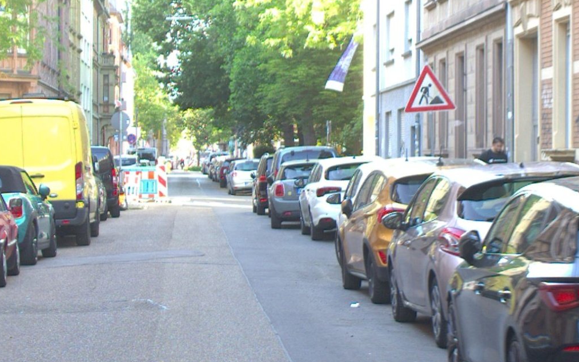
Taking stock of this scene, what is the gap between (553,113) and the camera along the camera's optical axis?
33.8m

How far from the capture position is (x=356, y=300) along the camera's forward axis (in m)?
21.6

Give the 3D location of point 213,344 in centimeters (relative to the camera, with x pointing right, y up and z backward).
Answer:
(-64, -137, -1651)

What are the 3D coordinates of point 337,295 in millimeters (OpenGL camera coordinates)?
(546, -1298, -22327)

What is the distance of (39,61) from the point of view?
79.1 m

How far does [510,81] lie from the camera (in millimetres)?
36395

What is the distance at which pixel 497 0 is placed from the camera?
125 ft

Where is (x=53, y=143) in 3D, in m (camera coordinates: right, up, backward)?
(-3.94, 0.62, -32.51)

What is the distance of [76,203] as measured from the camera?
107ft

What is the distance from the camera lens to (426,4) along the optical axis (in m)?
51.4

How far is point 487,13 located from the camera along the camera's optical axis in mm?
39309

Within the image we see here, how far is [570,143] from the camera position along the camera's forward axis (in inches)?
1198

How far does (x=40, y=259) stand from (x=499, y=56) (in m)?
15.3
